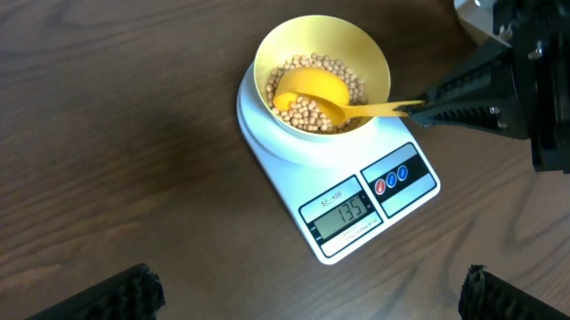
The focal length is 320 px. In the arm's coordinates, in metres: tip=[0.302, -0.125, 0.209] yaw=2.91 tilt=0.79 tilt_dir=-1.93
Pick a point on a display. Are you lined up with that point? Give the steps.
Display: pixel (348, 211)
Where the gripper would land if lowered vertically: (284, 285)
Offset right in the image ≈ 0.059 m
Offset up in the image ≈ 0.068 m
Image right, in the arm's axes = (cos(yaw), sin(yaw)) = (cos(2.91), sin(2.91)) = (-0.973, 0.230)
Image up, in the arm's axes = (-sin(yaw), cos(yaw)) = (-0.230, -0.973)
Move = offset right × image right + offset up × image up = 0.059 × (-0.973, 0.230) + 0.068 × (-0.230, -0.973) = (-0.073, -0.053) m
Goal = tip + move = (0.302, -0.125) + (-0.073, -0.053) = (0.229, -0.178) m
Distance to move = √((-0.073)² + (-0.053)²) = 0.090 m
Lined up (within 0.02 m)? 0.090 ≥ 0.02, so no
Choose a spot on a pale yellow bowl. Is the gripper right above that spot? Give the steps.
Pale yellow bowl: pixel (321, 34)
Where the gripper would land if lowered vertically: (284, 285)
Offset right in the image ≈ 0.024 m
Offset up in the image ≈ 0.228 m
Image right, in the arm's axes = (cos(yaw), sin(yaw)) = (cos(2.91), sin(2.91)) = (-0.973, 0.230)
Image up, in the arm's axes = (-sin(yaw), cos(yaw)) = (-0.230, -0.973)
Move = offset right × image right + offset up × image up = 0.024 × (-0.973, 0.230) + 0.228 × (-0.230, -0.973) = (-0.076, -0.216) m
Goal = tip + move = (0.302, -0.125) + (-0.076, -0.216) = (0.226, -0.341) m
Distance to move = √((-0.076)² + (-0.216)²) = 0.229 m
Lined up (within 0.02 m)? 0.229 ≥ 0.02, so no
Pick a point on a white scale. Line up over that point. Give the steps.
White scale: pixel (351, 181)
Where the gripper would land if lowered vertically: (284, 285)
Offset right in the image ≈ 0.061 m
Offset up in the image ≈ 0.097 m
Image right, in the arm's axes = (cos(yaw), sin(yaw)) = (cos(2.91), sin(2.91)) = (-0.973, 0.230)
Image up, in the arm's axes = (-sin(yaw), cos(yaw)) = (-0.230, -0.973)
Move = offset right × image right + offset up × image up = 0.061 × (-0.973, 0.230) + 0.097 × (-0.230, -0.973) = (-0.082, -0.080) m
Goal = tip + move = (0.302, -0.125) + (-0.082, -0.080) = (0.220, -0.205) m
Distance to move = √((-0.082)² + (-0.080)²) = 0.115 m
Lined up before the move (within 0.02 m)? 0.115 ≥ 0.02, so no
